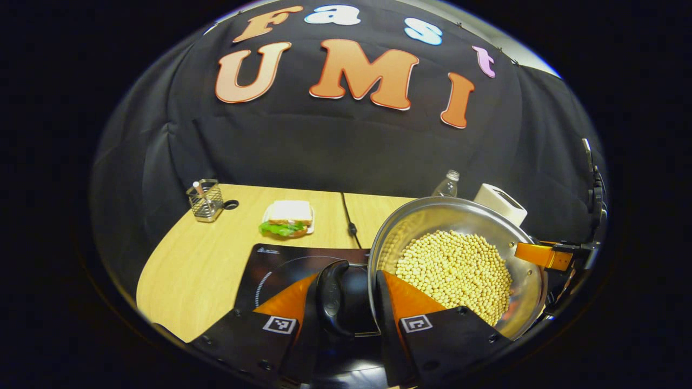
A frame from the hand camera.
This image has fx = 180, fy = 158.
Euclidean the surface at (248, 246)–the surface at (374, 100): 0.618 m.
the surface at (301, 95) distance to camera: 0.473 m.
depth at the surface at (358, 205): 0.540 m.
